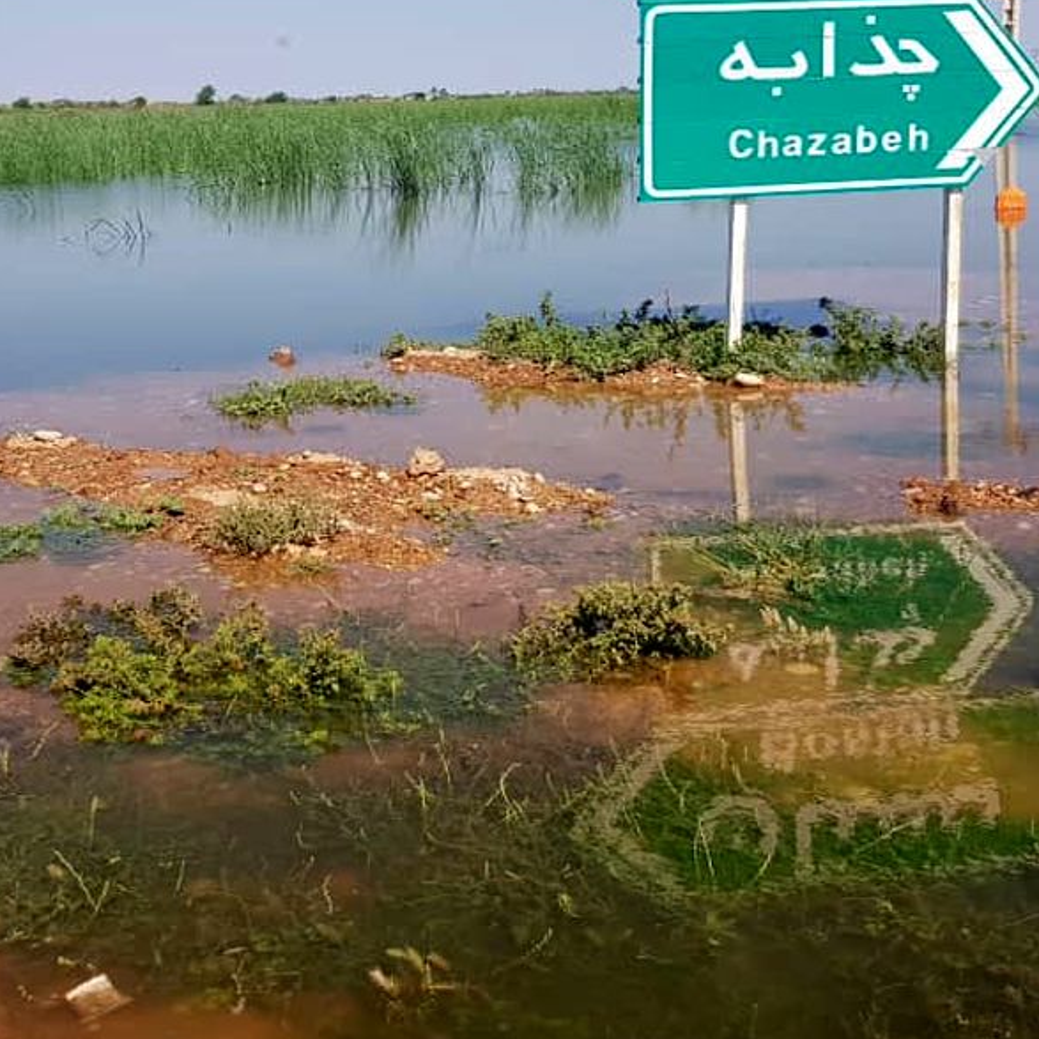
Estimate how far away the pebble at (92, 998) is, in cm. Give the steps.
Edge pixels: (72, 1010), (117, 985)
Actual size ≈ 9.8 cm
Size in pixels = √((117 - 72)² + (1010 - 985)²) = 51 px
Focal length ≈ 1460 px
Depth = focal length · actual size / size in pixels = 1460 · 9.8 / 51 = 280.5 cm
